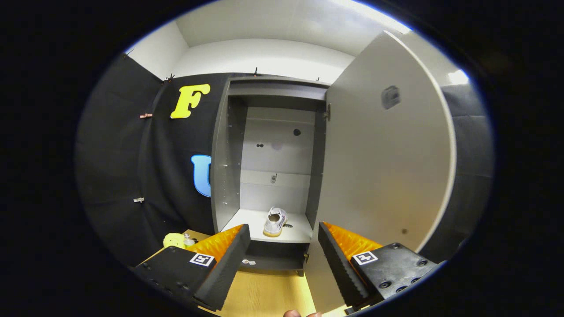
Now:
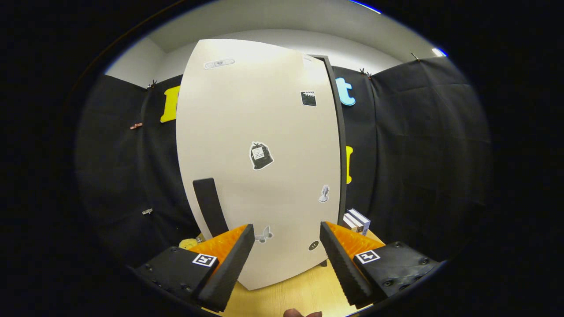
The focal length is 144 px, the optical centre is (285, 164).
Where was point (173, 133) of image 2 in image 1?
[183, 130]
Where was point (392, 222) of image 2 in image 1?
hidden
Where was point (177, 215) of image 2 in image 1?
[167, 208]
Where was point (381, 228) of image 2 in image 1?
hidden
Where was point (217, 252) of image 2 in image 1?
on the gripper
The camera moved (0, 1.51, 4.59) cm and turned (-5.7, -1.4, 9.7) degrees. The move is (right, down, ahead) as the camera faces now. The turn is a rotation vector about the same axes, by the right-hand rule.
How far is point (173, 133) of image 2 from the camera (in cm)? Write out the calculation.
Same point in image 1: (183, 130)
Lens distortion: too large to triangulate
Depth ≈ 70.1 cm
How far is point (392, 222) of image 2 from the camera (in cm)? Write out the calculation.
Same point in image 1: hidden, so can't triangulate
Depth ≈ 80.3 cm
